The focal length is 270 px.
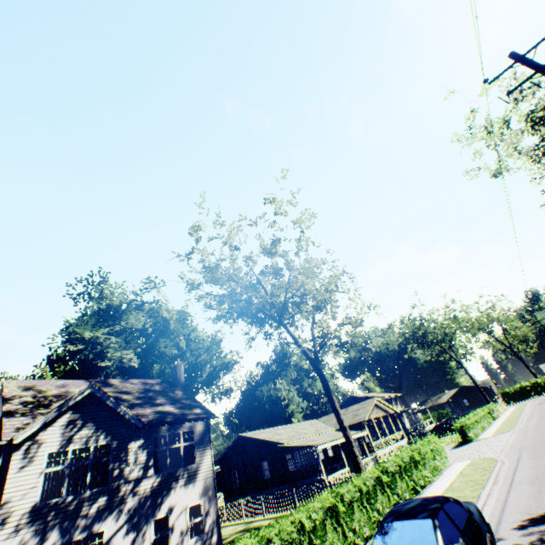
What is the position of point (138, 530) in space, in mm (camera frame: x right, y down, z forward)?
(-6560, 12641, 13328)

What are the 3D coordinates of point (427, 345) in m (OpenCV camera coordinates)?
(31.25, 14.72, 55.09)

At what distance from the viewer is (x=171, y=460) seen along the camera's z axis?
20.4m

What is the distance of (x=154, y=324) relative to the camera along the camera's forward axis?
52.7 meters

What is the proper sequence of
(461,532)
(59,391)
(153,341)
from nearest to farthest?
(461,532) → (59,391) → (153,341)

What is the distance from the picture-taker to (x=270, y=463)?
28.4 meters

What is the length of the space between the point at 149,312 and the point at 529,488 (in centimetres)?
5150

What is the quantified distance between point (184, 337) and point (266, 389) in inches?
995

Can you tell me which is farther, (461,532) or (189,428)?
(189,428)

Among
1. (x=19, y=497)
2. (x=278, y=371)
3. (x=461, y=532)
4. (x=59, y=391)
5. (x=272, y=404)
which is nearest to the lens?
(x=461, y=532)

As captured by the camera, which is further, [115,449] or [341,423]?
[341,423]

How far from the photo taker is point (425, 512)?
19.9 feet

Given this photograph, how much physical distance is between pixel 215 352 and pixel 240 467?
26.4 meters

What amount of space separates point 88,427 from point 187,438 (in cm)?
607

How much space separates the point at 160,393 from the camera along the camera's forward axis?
67.3 ft

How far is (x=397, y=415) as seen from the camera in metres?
56.7

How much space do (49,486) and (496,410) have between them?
53995 mm

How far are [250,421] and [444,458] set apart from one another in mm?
56776

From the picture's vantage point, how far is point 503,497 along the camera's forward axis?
1045cm

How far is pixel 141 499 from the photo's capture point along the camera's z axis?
1409 cm

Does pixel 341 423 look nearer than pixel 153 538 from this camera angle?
No

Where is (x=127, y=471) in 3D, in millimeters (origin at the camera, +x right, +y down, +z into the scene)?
(-7609, 10421, 14281)

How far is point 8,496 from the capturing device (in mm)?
11148
